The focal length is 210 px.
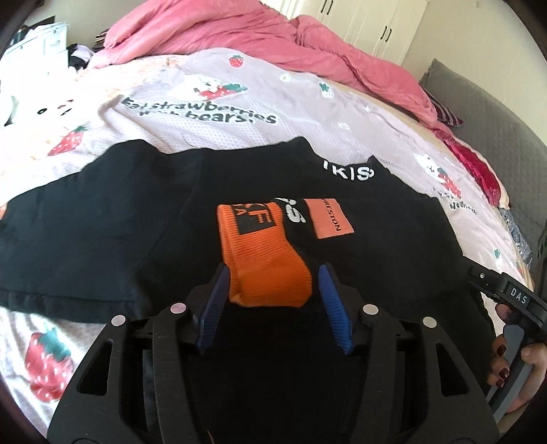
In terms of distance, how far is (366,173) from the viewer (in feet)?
0.865

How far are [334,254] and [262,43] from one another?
2.854 feet

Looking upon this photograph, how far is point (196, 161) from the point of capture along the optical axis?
0.616 ft

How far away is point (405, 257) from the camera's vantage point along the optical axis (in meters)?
0.190

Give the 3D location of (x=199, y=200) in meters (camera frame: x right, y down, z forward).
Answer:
(-0.058, -0.013, 0.157)

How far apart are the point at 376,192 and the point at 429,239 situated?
9.9 cm

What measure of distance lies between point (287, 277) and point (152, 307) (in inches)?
3.34

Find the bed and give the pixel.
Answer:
[393,112]

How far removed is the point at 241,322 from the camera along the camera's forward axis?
0.115m

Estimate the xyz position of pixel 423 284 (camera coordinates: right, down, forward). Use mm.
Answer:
(155, 69, 169)

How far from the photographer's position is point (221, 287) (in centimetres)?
9.5

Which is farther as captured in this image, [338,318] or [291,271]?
[291,271]

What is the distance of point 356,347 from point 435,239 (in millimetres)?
256

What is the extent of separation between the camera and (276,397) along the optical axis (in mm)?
88

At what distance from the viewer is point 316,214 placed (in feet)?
0.640

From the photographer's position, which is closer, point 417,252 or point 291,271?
point 291,271

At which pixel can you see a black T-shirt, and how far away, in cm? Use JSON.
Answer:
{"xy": [103, 219], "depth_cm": 12.2}

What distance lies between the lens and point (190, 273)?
12.1 cm

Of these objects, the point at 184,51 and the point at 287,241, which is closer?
the point at 287,241
